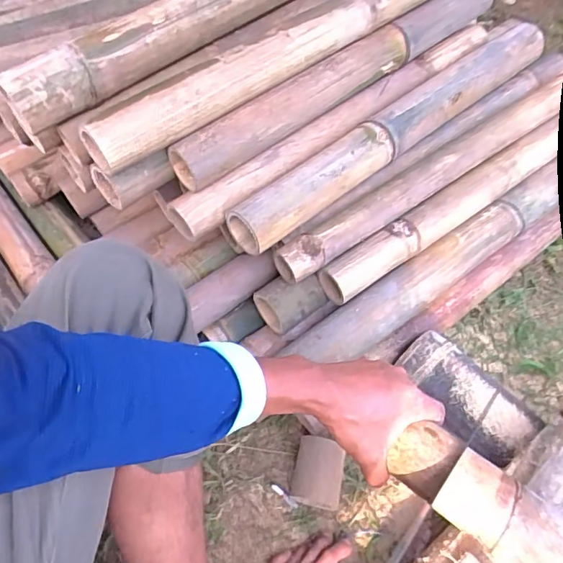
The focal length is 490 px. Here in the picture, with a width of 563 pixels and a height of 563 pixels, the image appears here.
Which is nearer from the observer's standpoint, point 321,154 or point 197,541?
point 197,541

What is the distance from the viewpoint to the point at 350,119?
68.2 centimetres

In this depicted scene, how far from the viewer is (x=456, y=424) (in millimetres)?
587

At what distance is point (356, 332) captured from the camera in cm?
62.3

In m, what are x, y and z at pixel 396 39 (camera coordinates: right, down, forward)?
(0.164, -0.346, 0.693)

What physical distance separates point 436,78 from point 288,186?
1.040 ft

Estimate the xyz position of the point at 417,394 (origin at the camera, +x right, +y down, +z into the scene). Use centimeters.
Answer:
(12.9, 10.6, 45.7)

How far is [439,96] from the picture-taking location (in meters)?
0.683

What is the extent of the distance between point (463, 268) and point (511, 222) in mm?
113

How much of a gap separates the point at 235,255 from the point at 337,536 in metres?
0.395

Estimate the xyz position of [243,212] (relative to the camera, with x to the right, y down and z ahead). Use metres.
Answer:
(-0.045, -0.083, 0.581)

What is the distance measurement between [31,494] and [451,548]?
0.376m

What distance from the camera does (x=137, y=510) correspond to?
0.426 meters

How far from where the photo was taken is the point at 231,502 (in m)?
0.618

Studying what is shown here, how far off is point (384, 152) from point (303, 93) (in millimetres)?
132

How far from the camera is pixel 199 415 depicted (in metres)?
0.368

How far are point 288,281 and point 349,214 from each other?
4.66 inches

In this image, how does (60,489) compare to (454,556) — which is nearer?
(60,489)

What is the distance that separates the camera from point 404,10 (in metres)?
0.704

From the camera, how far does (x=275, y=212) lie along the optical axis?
0.584m

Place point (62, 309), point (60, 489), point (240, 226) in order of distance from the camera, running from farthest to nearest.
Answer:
1. point (240, 226)
2. point (62, 309)
3. point (60, 489)

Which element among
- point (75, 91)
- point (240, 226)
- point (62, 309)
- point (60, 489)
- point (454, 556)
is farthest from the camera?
point (240, 226)
